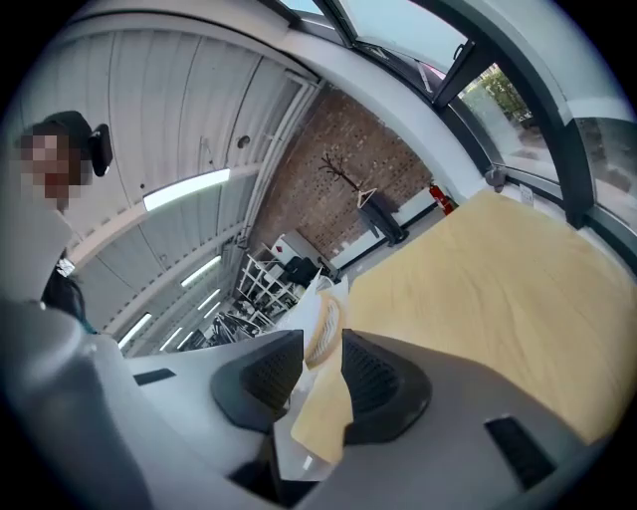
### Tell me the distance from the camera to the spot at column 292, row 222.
Somewhere near 3.46 meters.

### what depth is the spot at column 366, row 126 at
Approximately 1.77 meters.

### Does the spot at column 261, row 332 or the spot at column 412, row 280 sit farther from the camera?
It would be the spot at column 261, row 332.

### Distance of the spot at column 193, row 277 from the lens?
That's 3.06 meters.

